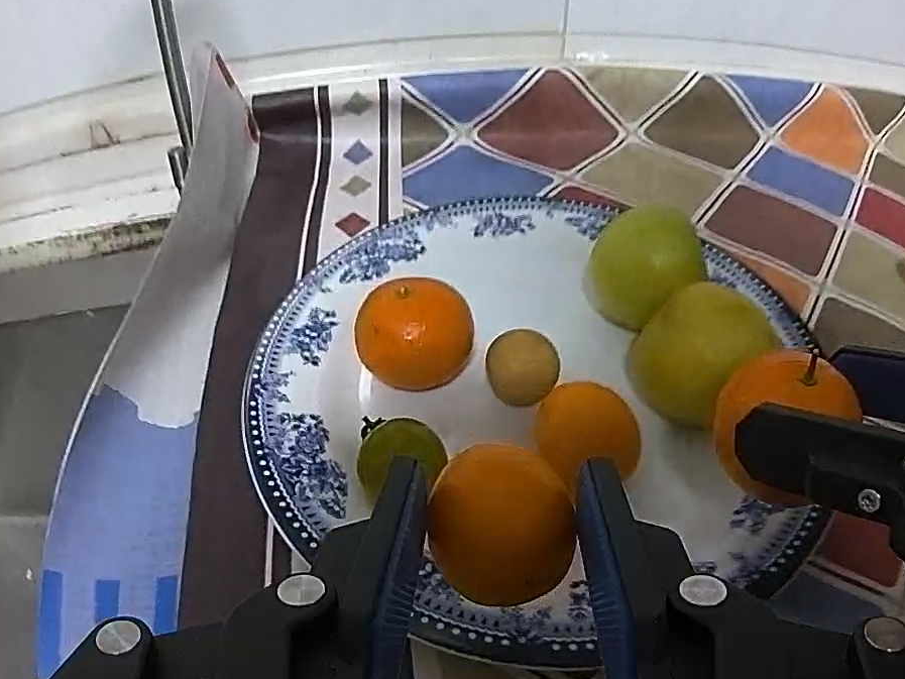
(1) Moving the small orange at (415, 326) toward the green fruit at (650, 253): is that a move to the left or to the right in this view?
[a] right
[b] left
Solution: a
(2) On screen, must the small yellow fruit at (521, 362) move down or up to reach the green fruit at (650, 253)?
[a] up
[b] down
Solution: a
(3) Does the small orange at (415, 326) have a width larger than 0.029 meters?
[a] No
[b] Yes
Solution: b
